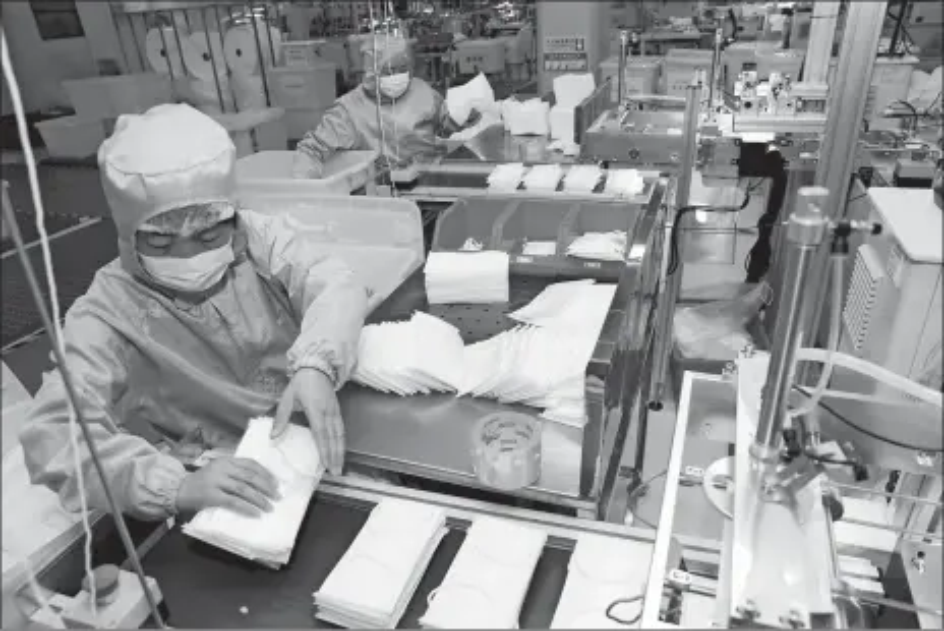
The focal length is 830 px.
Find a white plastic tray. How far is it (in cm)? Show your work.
Position in the image: (355, 233)
Opposite edges: (243, 192), (422, 261)
Size in the image = sqrt((422 - 243)**2 + (261 - 192)**2) = 192 px
True size ~ 43.0 cm
Distance from the camera = focal length * true size / size in the image = 830 * 43.0 / 192 = 185.9 cm
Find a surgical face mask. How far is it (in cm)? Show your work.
Position in the image: (190, 269)
Opposite edges: (149, 273), (234, 259)
Size in the image = sqrt((234 - 149)**2 + (273 - 259)**2) = 86 px
True size ~ 14.8 cm
Distance from the camera = focal length * true size / size in the image = 830 * 14.8 / 86 = 142.8 cm
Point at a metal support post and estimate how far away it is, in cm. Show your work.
Position in the image: (674, 275)
Opposite edges: (654, 406), (698, 72)
Size in the image = sqrt((698 - 654)**2 + (406 - 72)**2) = 337 px
True size ~ 92.5 cm
Distance from the camera = focal length * true size / size in the image = 830 * 92.5 / 337 = 227.8 cm
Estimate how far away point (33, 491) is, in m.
1.174
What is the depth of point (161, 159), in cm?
132.6
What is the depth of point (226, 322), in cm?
156.0
